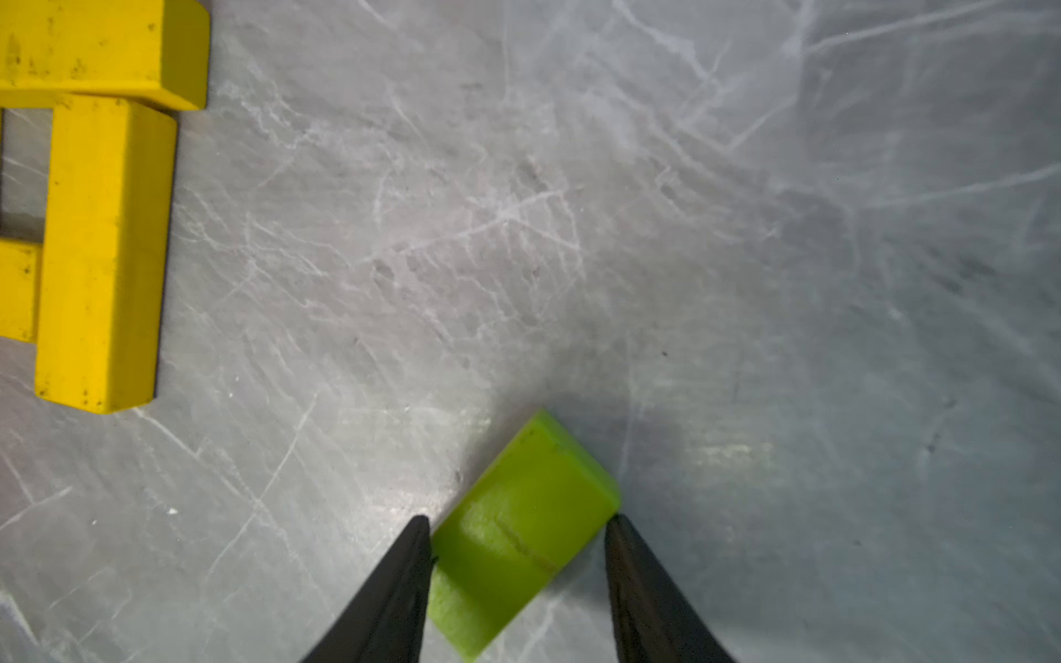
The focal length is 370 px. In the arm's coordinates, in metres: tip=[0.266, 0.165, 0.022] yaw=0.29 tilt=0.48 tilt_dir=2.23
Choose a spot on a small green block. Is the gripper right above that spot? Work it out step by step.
Small green block: at (516, 551)
Going straight down, the gripper lands at: (522, 536)
Offset right in the image ≈ -0.002 m
Offset up in the image ≈ -0.002 m
Image right, in the arm's axes = (cos(yaw), sin(yaw)) = (cos(0.29), sin(0.29)) = (0.958, 0.286)
Image up, in the arm's axes = (-sin(yaw), cos(yaw)) = (-0.286, 0.958)
Move = offset right × image right + offset up × image up = -0.002 × (0.958, 0.286) + (-0.002) × (-0.286, 0.958) = (-0.001, -0.002) m
New position = tip + move = (0.266, 0.165) + (-0.001, -0.002) = (0.265, 0.163) m
Length of the move = √((-0.001)² + (-0.002)²) = 0.002 m
Lined up (within 0.02 m)? 0.002 < 0.02, so yes
